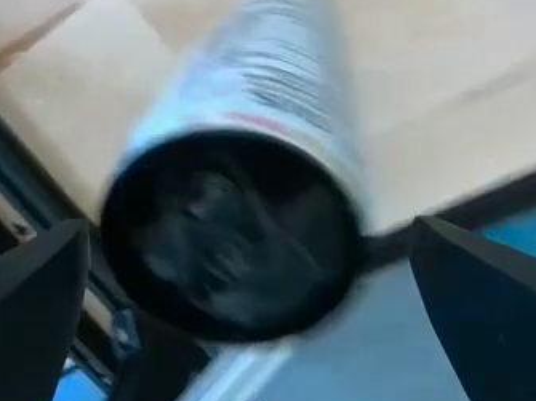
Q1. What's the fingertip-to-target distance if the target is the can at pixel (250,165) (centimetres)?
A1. 2.1cm

